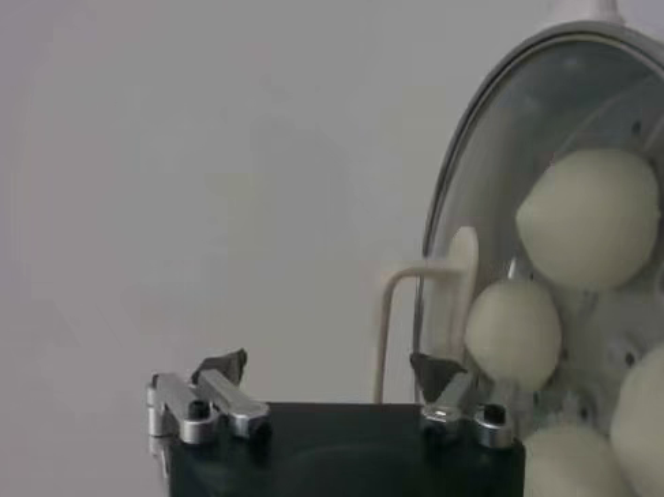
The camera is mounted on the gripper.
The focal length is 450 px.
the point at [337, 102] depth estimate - 50 cm
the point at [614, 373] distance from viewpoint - 25 cm
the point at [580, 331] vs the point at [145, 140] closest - the point at [580, 331]
